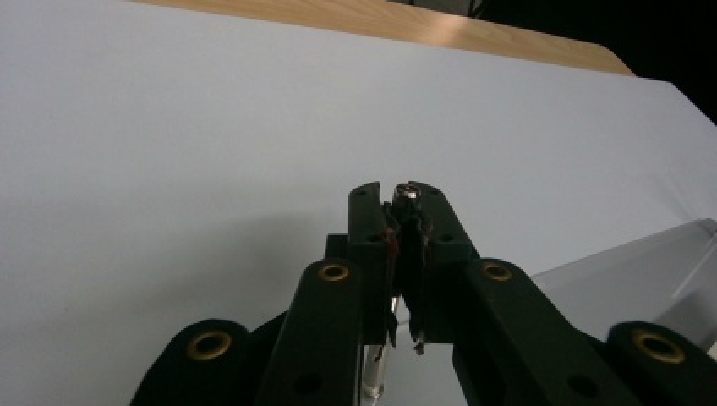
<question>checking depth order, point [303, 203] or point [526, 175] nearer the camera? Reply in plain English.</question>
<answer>Pretty sure it's point [303, 203].</answer>
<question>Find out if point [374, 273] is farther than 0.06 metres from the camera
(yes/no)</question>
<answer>Yes</answer>
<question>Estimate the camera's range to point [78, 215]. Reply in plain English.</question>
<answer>It's 0.115 metres away.</answer>
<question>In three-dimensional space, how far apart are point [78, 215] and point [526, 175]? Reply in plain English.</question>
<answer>Roughly 0.221 metres.</answer>
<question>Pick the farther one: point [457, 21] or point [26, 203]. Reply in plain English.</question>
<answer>Point [457, 21].</answer>
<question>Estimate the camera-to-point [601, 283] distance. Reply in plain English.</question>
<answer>I'd estimate 0.194 metres.</answer>
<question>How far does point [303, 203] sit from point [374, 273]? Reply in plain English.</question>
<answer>0.075 metres</answer>
